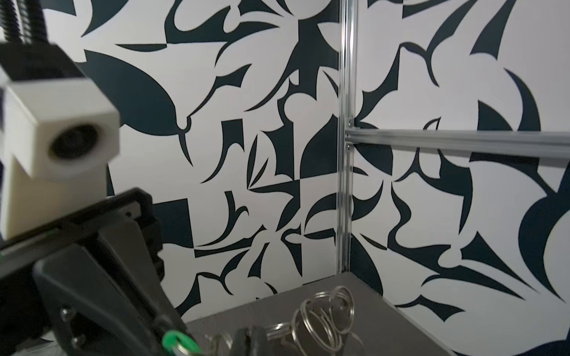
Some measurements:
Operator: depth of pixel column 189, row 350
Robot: Approximately 10.2 cm
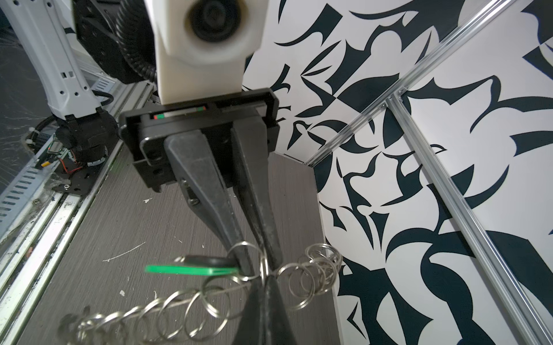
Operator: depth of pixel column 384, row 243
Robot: Approximately 58.5 cm
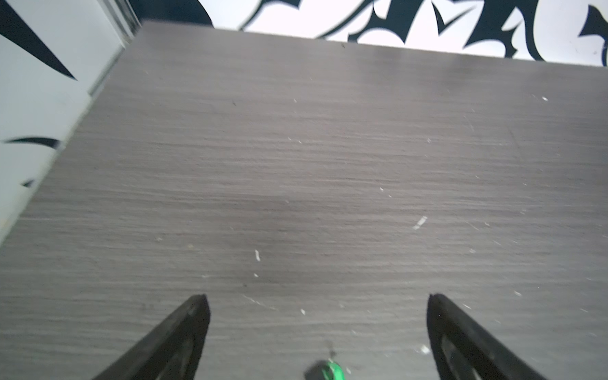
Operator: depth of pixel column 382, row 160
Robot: Approximately 30.4 cm
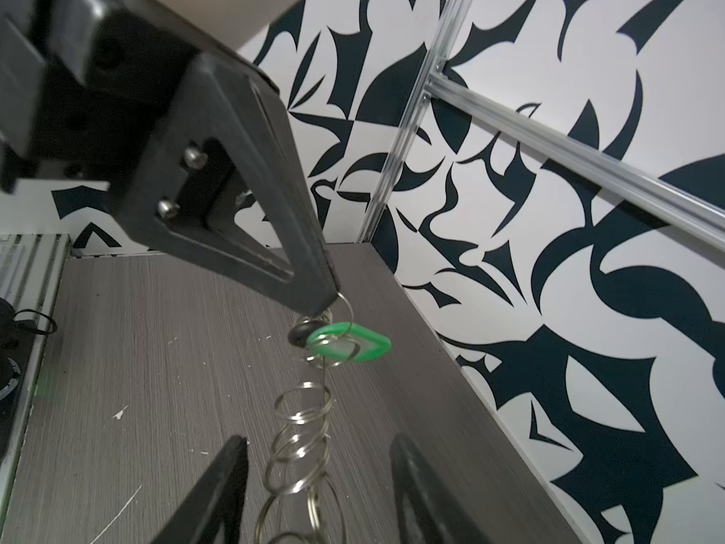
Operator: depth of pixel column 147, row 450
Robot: Approximately 36.1 cm
